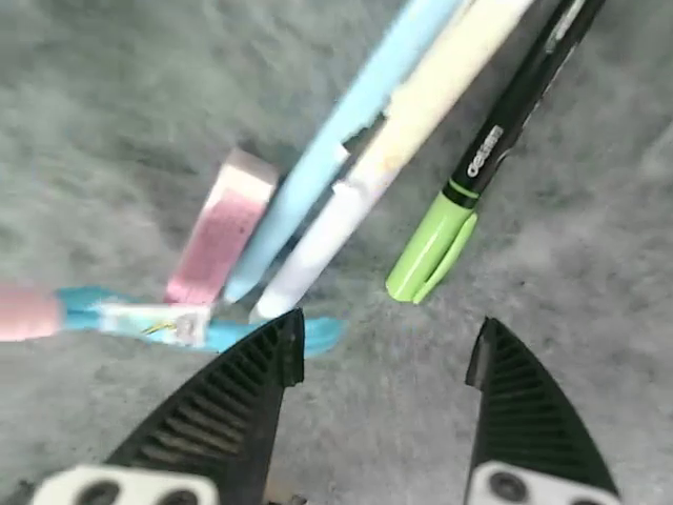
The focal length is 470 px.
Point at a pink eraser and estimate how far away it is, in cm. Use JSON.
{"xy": [246, 183], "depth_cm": 13.8}
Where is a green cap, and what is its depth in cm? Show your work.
Position in the image: (433, 249)
Opposite edges: (410, 240), (451, 265)
Size in the image = sqrt((451 - 410)^2 + (265 - 240)^2) = 48 px
Actual size ≈ 1.5 cm
Depth = focal length * actual size / size in the image = 470 * 1.5 / 48 = 14.7 cm
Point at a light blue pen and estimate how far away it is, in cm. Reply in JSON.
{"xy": [422, 20], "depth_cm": 12.5}
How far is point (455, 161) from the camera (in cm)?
14.7
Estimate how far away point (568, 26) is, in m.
0.123
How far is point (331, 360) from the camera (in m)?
0.188
